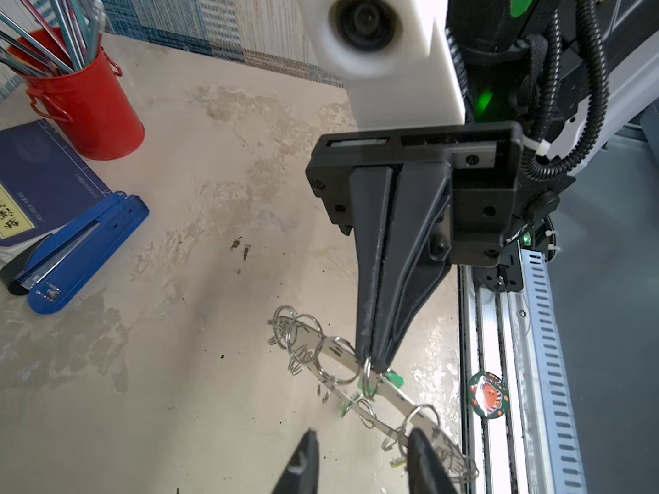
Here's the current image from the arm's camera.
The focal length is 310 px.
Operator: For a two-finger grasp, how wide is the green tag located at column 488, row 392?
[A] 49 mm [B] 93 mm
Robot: A
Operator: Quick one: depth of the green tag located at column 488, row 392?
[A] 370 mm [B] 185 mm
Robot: A
